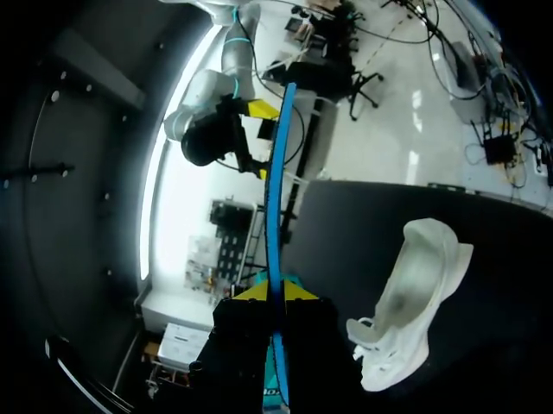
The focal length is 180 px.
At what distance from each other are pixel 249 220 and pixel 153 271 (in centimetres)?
242.5

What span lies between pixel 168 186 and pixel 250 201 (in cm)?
147.6

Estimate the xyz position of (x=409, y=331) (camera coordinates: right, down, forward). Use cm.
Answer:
(14.4, 13.0, 12.5)

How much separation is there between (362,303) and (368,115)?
1925 millimetres

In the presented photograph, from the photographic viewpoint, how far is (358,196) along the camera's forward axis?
44.5 centimetres

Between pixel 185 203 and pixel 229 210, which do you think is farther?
pixel 185 203

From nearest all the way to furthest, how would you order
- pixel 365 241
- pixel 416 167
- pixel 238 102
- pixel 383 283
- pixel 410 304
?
pixel 410 304 < pixel 238 102 < pixel 383 283 < pixel 365 241 < pixel 416 167

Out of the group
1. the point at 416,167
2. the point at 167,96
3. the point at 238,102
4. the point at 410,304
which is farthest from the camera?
the point at 167,96

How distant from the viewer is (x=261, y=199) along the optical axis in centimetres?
306.8

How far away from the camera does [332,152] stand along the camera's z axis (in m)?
2.295

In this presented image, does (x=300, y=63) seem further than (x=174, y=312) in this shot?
No

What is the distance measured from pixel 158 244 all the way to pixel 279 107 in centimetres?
333.3

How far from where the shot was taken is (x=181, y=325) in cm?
256.7

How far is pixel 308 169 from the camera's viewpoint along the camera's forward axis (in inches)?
118.61

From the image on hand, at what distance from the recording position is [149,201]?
241.9 cm

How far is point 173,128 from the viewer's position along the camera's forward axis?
0.346 metres

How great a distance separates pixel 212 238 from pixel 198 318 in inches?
66.22

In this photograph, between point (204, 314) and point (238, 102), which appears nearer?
point (238, 102)

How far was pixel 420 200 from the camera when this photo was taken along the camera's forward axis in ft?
0.826

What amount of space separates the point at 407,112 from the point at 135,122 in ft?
11.992

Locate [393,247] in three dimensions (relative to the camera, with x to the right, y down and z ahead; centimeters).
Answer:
(22.4, 6.8, 29.5)

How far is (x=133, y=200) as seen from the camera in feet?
8.067

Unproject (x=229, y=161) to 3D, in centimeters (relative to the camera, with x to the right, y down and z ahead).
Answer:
(-78.0, -81.9, 284.2)
